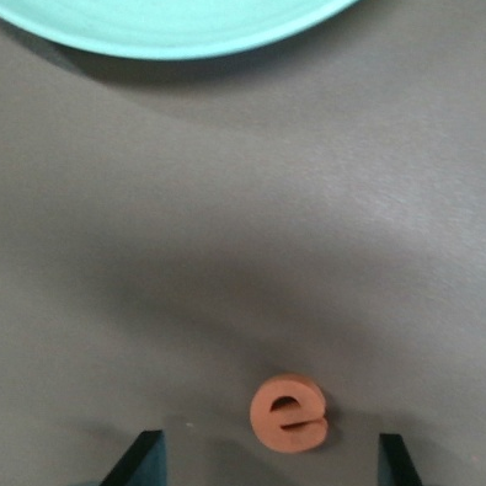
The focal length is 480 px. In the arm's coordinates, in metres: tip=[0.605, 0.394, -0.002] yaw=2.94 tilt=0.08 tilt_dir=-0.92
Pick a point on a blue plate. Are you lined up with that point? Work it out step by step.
Blue plate: pixel (138, 20)
Spot straight below the gripper: (275, 453)
Error right in the picture ≈ -0.040 m
Error up in the picture ≈ 0.143 m
Picture right, in the arm's axes = (cos(yaw), sin(yaw)) = (cos(2.94), sin(2.94)) = (-0.980, 0.200)
Picture up, in the arm's axes = (-sin(yaw), cos(yaw)) = (-0.200, -0.980)
Move = error right × picture right + error up × picture up = -0.040 × (-0.980, 0.200) + 0.143 × (-0.200, -0.980) = (0.011, -0.148) m
Goal = tip + move = (0.605, 0.394) + (0.011, -0.148) = (0.616, 0.246) m
Length of the move = √(0.011² + (-0.148)²) = 0.148 m
Lined up (within 0.02 m)? 0.148 ≥ 0.02, so no
